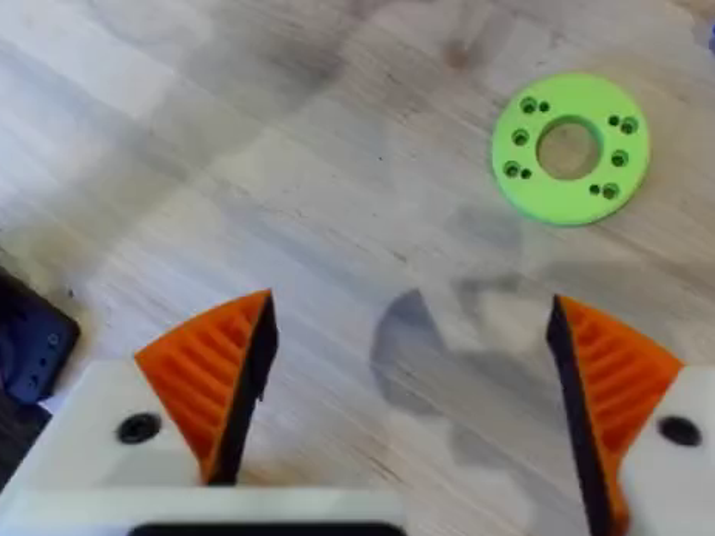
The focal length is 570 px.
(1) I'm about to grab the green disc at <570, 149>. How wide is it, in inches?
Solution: The span of the green disc at <570, 149> from edge to edge is 3.5 in.
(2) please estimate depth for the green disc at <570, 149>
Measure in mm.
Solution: The green disc at <570, 149> appears at a camera distance of 345 mm.
